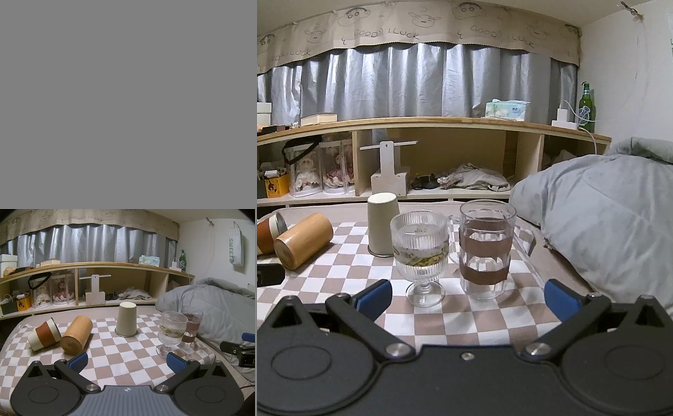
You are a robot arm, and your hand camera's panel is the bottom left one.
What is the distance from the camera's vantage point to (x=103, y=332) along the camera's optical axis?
415 mm

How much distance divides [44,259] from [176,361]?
1.145m

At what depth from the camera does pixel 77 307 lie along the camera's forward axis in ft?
2.364

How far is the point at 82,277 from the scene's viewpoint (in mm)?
684

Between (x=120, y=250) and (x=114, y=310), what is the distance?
604 millimetres

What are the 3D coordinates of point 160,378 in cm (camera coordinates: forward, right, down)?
(25.6, 7.9, 12.7)

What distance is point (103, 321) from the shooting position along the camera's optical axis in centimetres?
48.3

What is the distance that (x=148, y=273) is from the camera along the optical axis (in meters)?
1.056

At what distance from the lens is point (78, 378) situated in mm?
68

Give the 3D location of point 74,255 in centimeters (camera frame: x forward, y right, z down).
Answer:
(80.8, -44.5, -59.1)

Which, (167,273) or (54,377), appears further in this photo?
(167,273)

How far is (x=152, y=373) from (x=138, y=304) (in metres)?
0.696

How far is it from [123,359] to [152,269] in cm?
72.6

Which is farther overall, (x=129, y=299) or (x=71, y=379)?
(x=129, y=299)

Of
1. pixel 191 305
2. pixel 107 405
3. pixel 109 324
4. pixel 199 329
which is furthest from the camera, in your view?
pixel 191 305

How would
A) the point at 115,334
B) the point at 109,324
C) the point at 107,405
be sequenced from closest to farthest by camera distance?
the point at 107,405 < the point at 115,334 < the point at 109,324

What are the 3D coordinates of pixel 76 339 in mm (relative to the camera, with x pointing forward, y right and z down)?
(277, -126, 36)

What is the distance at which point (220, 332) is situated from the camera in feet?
1.455

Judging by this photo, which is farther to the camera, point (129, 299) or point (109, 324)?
point (129, 299)

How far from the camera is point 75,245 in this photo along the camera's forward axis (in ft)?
2.516

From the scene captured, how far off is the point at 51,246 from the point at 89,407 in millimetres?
1104

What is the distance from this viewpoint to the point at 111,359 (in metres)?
0.303

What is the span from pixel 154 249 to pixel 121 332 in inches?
40.37
